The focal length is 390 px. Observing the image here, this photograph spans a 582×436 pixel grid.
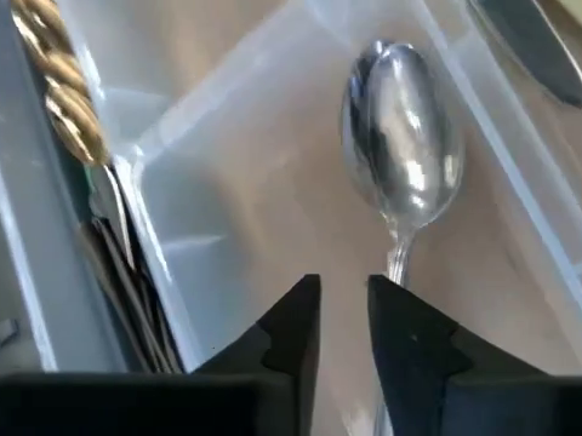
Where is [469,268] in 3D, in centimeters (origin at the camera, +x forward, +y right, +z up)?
(14.2, 6.7, -1.9)

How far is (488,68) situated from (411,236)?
0.216 feet

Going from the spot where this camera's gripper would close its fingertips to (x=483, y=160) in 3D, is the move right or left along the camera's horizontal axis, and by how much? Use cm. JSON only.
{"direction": "right", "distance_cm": 5.2}

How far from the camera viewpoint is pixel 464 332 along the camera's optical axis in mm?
69

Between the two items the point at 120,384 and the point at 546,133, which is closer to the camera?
the point at 120,384

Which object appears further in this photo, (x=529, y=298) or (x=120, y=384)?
(x=529, y=298)

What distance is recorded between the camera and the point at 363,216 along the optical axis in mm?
164

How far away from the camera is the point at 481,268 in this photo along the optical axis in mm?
139

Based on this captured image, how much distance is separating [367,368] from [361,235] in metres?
0.057

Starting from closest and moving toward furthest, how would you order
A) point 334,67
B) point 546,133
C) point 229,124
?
point 546,133 → point 334,67 → point 229,124

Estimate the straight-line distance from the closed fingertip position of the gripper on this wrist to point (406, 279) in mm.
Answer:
54

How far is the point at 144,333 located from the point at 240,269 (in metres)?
0.088

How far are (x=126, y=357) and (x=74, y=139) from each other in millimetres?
134

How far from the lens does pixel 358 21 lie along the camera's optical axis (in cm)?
16.1

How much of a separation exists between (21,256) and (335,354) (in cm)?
18.2

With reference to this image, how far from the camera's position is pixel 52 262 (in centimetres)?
23.2

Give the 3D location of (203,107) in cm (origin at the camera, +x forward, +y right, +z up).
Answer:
(19.9, -4.3, 5.5)

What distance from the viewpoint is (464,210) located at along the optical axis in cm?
14.2

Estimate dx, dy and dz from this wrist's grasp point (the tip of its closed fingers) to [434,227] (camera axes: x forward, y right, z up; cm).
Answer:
(4.0, 3.9, 1.7)

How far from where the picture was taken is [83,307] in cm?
23.1

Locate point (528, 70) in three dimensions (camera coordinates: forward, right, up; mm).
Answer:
(126, 79, 49)

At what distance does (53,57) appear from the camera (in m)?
0.243

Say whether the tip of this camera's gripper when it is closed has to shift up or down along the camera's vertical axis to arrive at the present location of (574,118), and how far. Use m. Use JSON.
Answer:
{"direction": "up", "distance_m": 0.052}

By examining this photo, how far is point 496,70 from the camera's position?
0.132 m

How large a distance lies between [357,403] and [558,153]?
127mm

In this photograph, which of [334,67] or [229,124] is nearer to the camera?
[334,67]

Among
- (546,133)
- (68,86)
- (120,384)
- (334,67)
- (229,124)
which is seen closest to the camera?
(120,384)
